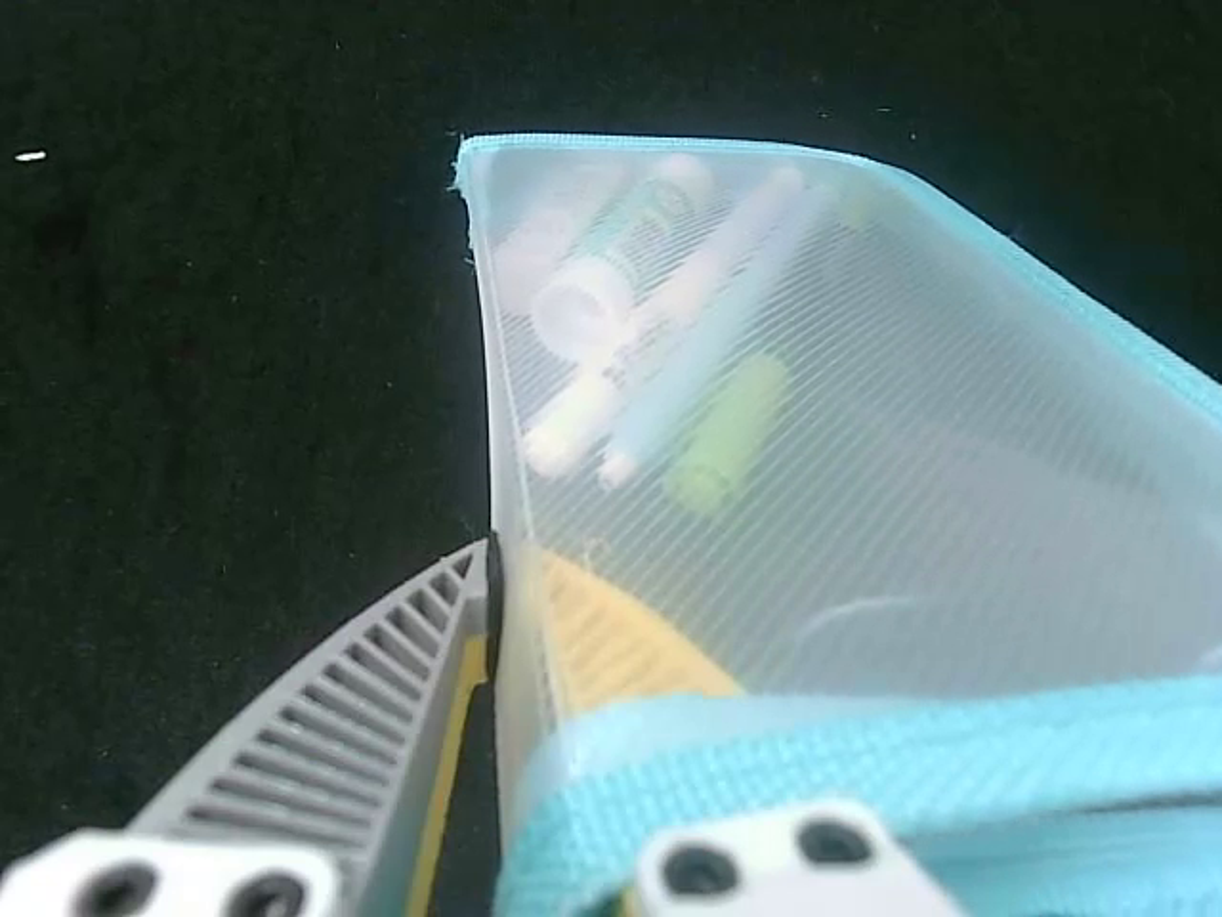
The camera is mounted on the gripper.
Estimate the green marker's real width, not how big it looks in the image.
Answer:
roughly 1.8 cm
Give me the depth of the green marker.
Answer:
roughly 22.8 cm
